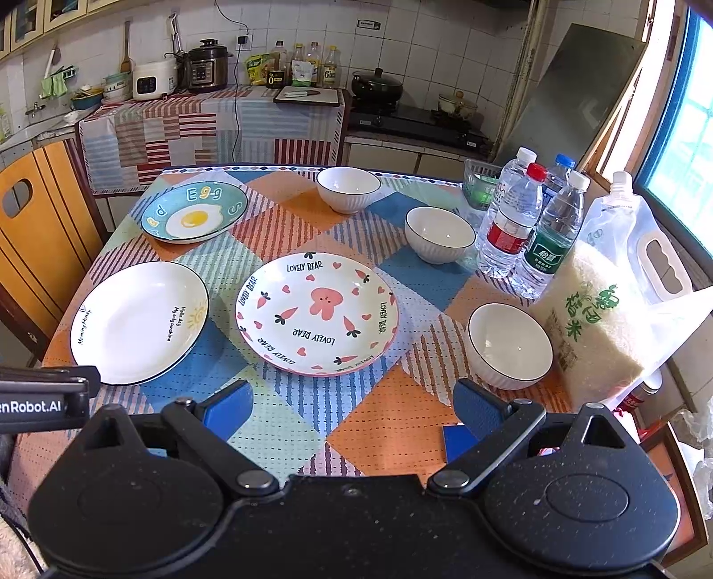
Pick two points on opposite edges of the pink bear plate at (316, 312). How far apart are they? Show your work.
True span ≈ 20.0 cm
Edge pixels: (235, 312), (398, 316)
Span in the image = √((398 - 235)² + (316 - 312)²) = 163 px
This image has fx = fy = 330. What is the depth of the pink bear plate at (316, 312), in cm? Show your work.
Depth = focal length · true span / span in the image = 330 · 20.0 / 163 = 40.5 cm
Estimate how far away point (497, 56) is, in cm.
128.7
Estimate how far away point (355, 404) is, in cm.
35.7
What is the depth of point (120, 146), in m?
1.183
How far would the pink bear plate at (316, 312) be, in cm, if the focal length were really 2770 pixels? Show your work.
Depth = focal length · true span / span in the image = 2770 · 20.0 / 163 = 339.9 cm
